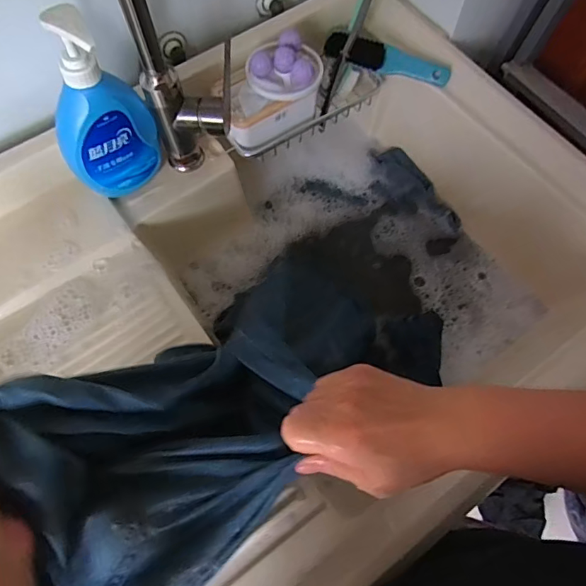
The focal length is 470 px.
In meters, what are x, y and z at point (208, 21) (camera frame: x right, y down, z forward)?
(-0.110, -0.352, 0.606)

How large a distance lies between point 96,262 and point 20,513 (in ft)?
0.97

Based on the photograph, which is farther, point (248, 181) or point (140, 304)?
point (248, 181)

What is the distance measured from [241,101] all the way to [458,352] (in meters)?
0.43

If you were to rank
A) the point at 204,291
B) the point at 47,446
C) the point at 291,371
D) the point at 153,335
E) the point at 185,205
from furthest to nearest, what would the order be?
1. the point at 204,291
2. the point at 185,205
3. the point at 153,335
4. the point at 291,371
5. the point at 47,446

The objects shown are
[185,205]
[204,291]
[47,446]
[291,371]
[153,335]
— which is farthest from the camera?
[204,291]

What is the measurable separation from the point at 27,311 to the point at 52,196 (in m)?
0.14

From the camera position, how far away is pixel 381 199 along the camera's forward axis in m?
0.72

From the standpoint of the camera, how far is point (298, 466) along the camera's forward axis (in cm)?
33.5

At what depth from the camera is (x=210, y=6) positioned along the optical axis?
59.3cm

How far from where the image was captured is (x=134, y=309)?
0.53m

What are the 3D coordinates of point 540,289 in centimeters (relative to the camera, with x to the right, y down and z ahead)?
(33.8, -0.5, 63.9)

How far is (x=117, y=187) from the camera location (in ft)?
1.81

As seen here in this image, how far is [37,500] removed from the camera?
326 mm

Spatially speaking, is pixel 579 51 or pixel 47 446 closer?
pixel 47 446

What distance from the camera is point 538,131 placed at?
56.8cm

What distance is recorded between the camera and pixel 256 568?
42.2 centimetres

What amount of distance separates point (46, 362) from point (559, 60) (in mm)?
804

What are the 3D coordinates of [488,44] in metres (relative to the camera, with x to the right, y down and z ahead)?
(0.295, -0.374, 0.705)

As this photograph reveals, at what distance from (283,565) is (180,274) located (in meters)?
0.40

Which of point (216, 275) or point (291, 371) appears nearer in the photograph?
point (291, 371)

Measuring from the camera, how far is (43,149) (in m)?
0.55

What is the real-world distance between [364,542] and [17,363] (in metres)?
0.40
